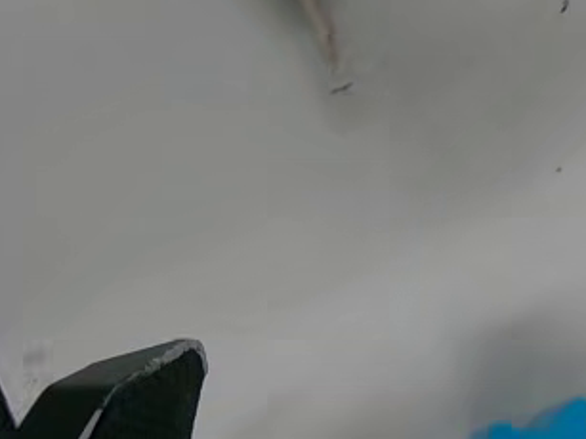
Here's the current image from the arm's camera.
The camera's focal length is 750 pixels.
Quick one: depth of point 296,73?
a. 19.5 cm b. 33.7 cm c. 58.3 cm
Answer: a
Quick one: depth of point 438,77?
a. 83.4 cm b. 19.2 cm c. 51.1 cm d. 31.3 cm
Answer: b
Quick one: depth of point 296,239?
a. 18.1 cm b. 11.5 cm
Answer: a
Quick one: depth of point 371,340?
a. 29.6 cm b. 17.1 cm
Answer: b
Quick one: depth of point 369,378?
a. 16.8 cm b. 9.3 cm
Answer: a
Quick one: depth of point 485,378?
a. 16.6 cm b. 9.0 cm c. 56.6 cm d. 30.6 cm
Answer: a
